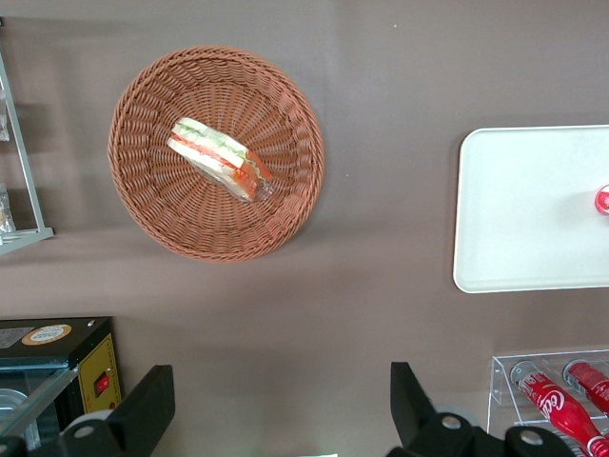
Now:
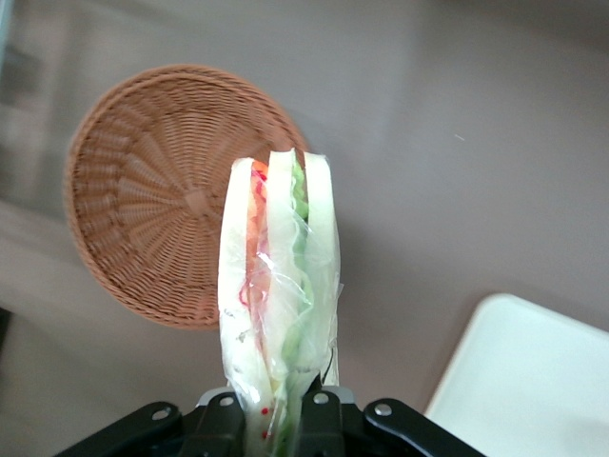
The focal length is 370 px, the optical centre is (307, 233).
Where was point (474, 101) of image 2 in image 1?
out of view
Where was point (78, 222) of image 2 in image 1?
[140, 212]
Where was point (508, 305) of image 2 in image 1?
[481, 136]
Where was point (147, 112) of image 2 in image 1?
[153, 107]
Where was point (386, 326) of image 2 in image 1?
[400, 193]
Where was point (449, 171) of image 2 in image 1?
[398, 55]
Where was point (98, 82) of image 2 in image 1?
[99, 101]
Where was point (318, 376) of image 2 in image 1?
on the gripper
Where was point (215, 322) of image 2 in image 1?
[276, 240]
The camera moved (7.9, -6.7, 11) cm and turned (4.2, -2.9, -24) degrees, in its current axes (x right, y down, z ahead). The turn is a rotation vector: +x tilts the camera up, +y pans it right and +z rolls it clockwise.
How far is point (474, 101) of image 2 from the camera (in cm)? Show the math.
In image 1: out of view, so can't triangulate
Depth ~ 41.6 cm
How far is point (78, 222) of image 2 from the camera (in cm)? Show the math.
In image 1: (140, 212)
Lens distortion: small
Without the rotation = (140, 212) rotated by (-4.2, 2.9, 24) degrees = (179, 178)
Shift in x = 179 - 78 = 101 px
Pixels from centre = 179 - 307 = -128 px
Depth = (focal length * move right - pixels from centre * move ahead) / shift = (370 * 7.9 - (-128) * 11) / 101 = (2923 - (-1408)) / 101 = 4331 / 101 = 42.9 cm
